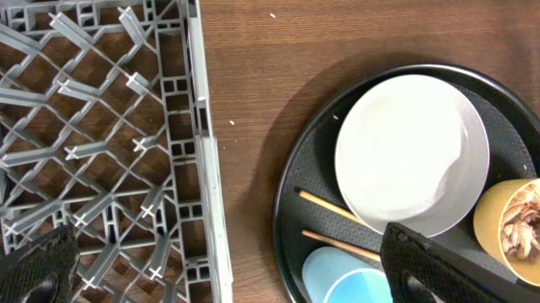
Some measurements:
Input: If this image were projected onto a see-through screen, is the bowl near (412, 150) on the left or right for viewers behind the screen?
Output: left
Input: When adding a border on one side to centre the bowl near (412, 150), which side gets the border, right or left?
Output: right
